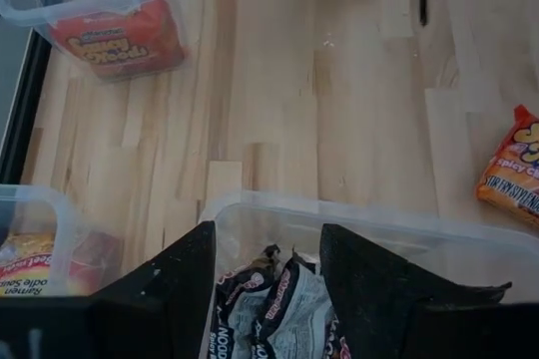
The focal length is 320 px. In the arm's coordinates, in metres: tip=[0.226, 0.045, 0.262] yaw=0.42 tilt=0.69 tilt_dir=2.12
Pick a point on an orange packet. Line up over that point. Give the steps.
Orange packet: pixel (519, 183)
Spot straight below the gripper: (278, 272)
Offset right in the image ≈ 0.257 m
Offset up in the image ≈ 0.093 m
Image right, in the arm's axes = (cos(yaw), sin(yaw)) = (cos(0.42), sin(0.42)) = (0.913, 0.408)
Image up, in the arm's axes = (-sin(yaw), cos(yaw)) = (-0.408, 0.913)
Move = offset right × image right + offset up × image up = 0.257 × (0.913, 0.408) + 0.093 × (-0.408, 0.913) = (0.197, 0.190) m
Goal = tip + move = (0.226, 0.045) + (0.197, 0.190) = (0.423, 0.235) m
Distance to move = √(0.197² + 0.190²) = 0.274 m
Lined up before the move (within 0.02 m)? 0.274 ≥ 0.02, so no
